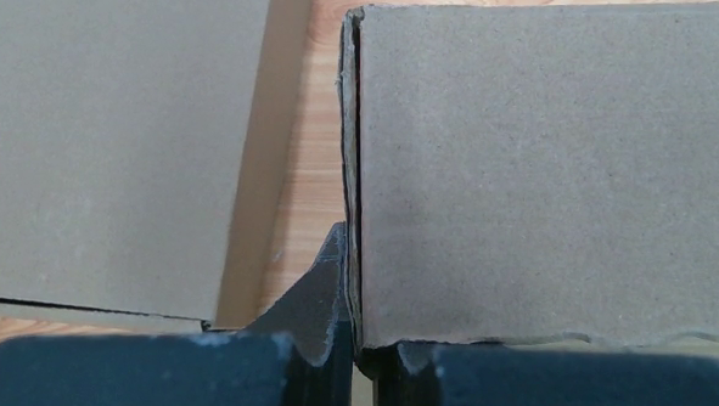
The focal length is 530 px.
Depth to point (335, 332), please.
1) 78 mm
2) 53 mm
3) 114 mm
1
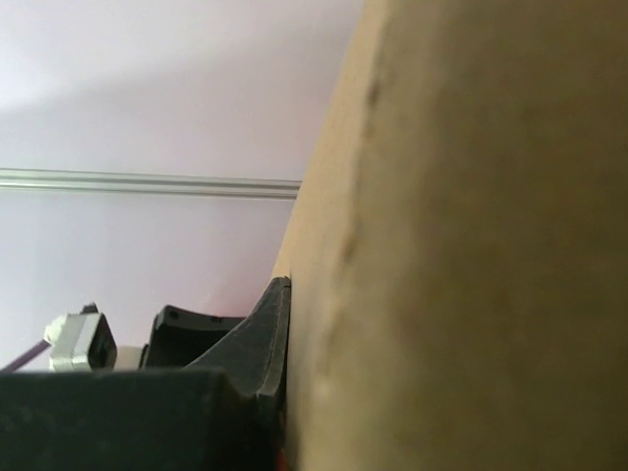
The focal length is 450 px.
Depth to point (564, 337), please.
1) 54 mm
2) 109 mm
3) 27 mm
1
